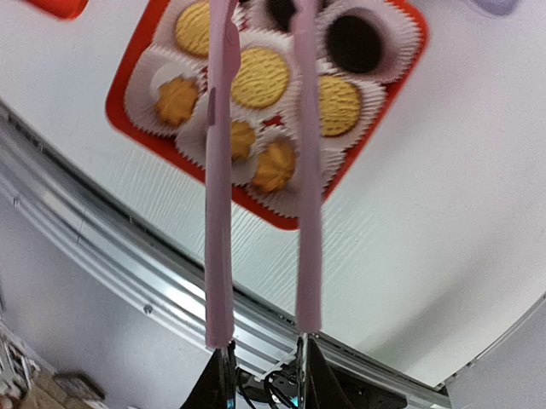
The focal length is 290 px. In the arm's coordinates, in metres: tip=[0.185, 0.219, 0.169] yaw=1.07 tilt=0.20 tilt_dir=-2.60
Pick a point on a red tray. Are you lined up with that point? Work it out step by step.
Red tray: at (164, 146)
Where the gripper would land: (296, 204)
Offset right in the image ≈ -0.103 m
Offset up in the image ≈ 0.047 m
Image right, in the arm's axes = (cos(yaw), sin(yaw)) = (cos(1.07), sin(1.07)) = (0.480, 0.877)
Image up, in the arm's axes = (-sin(yaw), cos(yaw)) = (-0.877, 0.480)
Move = offset right × image right + offset up × image up = -0.103 × (0.480, 0.877) + 0.047 × (-0.877, 0.480) = (-0.091, -0.068) m
Goal = tip + move = (0.185, 0.219) + (-0.091, -0.068) = (0.094, 0.151) m
Length of the move = √((-0.091)² + (-0.068)²) = 0.114 m
Lined up (within 0.02 m)? 0.114 ≥ 0.02, so no
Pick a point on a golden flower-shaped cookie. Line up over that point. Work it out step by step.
Golden flower-shaped cookie: at (277, 161)
Where the gripper would land: (296, 204)
Offset right in the image ≈ -0.014 m
Offset up in the image ≈ 0.034 m
Image right, in the arm's axes = (cos(yaw), sin(yaw)) = (cos(1.07), sin(1.07)) = (0.480, 0.877)
Image up, in the arm's axes = (-sin(yaw), cos(yaw)) = (-0.877, 0.480)
Move = offset right × image right + offset up × image up = -0.014 × (0.480, 0.877) + 0.034 × (-0.877, 0.480) = (-0.037, 0.004) m
Goal = tip + move = (0.185, 0.219) + (-0.037, 0.004) = (0.148, 0.223) m
Length of the move = √((-0.037)² + 0.004²) = 0.037 m
Lined up before the move (within 0.02 m)? 0.037 ≥ 0.02, so no
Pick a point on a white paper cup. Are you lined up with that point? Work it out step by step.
White paper cup: at (159, 64)
Where the gripper would land: (296, 204)
Offset right in the image ≈ -0.111 m
Offset up in the image ≈ 0.116 m
Image right, in the arm's axes = (cos(yaw), sin(yaw)) = (cos(1.07), sin(1.07)) = (0.480, 0.877)
Image up, in the arm's axes = (-sin(yaw), cos(yaw)) = (-0.877, 0.480)
Move = offset right × image right + offset up × image up = -0.111 × (0.480, 0.877) + 0.116 × (-0.877, 0.480) = (-0.155, -0.042) m
Goal = tip + move = (0.185, 0.219) + (-0.155, -0.042) = (0.030, 0.177) m
Length of the move = √((-0.155)² + (-0.042)²) = 0.161 m
Lined up (within 0.02 m)? 0.161 ≥ 0.02, so no
